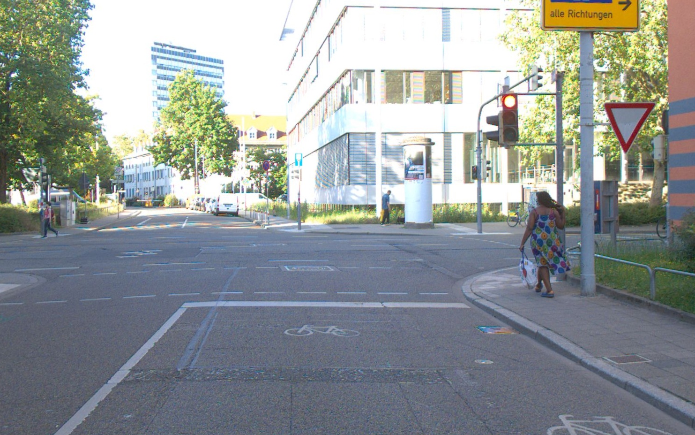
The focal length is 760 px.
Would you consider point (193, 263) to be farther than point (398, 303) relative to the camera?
Yes

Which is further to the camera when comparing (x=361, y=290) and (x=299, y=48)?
(x=299, y=48)

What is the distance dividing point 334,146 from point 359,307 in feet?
140

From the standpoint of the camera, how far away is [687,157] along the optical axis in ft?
55.5

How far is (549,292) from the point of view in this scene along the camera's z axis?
11663 mm

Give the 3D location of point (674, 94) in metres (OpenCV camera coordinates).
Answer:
(7.41, -2.67, 17.29)

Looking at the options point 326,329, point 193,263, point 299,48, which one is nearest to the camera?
point 326,329

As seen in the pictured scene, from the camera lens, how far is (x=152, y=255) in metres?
20.7

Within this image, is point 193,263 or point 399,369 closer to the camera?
point 399,369

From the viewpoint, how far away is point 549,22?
36.6ft

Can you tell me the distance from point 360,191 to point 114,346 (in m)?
39.2

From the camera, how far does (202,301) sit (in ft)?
37.5

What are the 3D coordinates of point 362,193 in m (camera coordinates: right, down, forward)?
(0.89, -1.42, 47.09)

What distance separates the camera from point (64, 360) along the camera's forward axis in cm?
758

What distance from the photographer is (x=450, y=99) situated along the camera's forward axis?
158 feet

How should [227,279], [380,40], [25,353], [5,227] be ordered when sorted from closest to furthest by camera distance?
[25,353], [227,279], [5,227], [380,40]

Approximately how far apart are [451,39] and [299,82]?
31.8m

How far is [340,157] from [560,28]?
39.5m

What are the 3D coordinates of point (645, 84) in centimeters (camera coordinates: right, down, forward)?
(1403, -599, 3591)

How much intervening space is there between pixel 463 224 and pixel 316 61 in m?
29.4

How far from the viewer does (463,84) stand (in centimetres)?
4813

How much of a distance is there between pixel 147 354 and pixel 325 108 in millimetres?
52543

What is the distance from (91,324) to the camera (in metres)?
9.67
